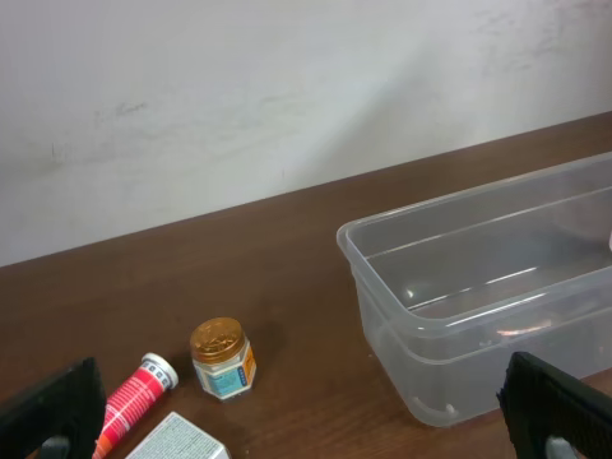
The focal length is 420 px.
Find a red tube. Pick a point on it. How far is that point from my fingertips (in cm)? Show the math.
Where the fingertips would meet: at (303, 377), depth ≈ 9.5 cm
Red tube: at (154, 378), depth ≈ 30.8 cm
Forward = object depth - fingertip depth = 30.8 - 9.5 = 21.3 cm
Right of the fingertips ≈ -11.3 cm
Down from the fingertips ≈ 7.6 cm
Total distance = √(forward² + right² + down²) = √(21.3² + (-11.3)² + 7.6²) = 25.3 cm
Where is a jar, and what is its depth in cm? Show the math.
Position in the image: (219, 343)
Edge pixels: (210, 320), (235, 396)
Size in pixels = √((235 - 210)² + (396 - 320)²) = 80 px
Physical size ≈ 6.0 cm
Depth = focal length · physical size / size in pixels = 420 · 6.0 / 80 = 31.5 cm
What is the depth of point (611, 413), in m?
0.065
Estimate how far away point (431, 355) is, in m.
0.231
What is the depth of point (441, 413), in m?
0.263
